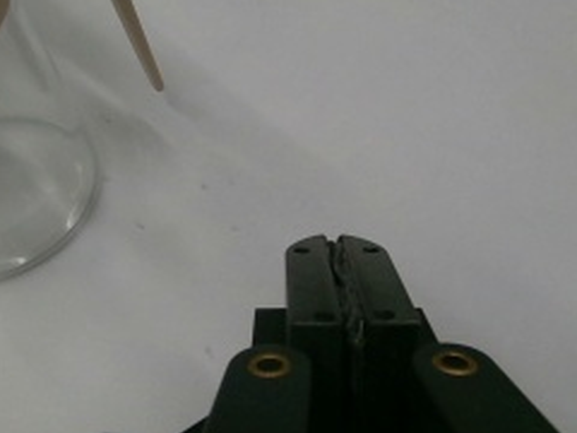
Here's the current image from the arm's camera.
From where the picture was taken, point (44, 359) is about 6.3 inches away.
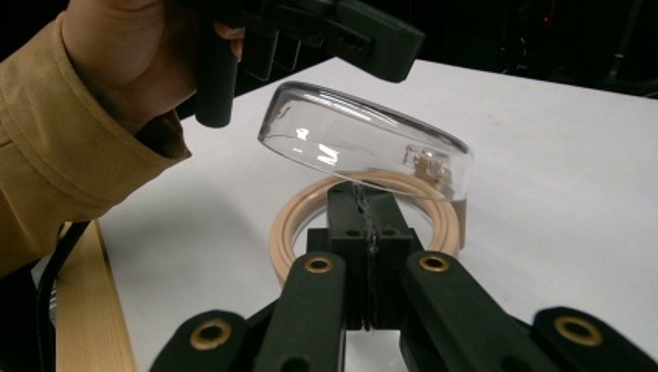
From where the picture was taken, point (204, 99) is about 9.0 inches away.
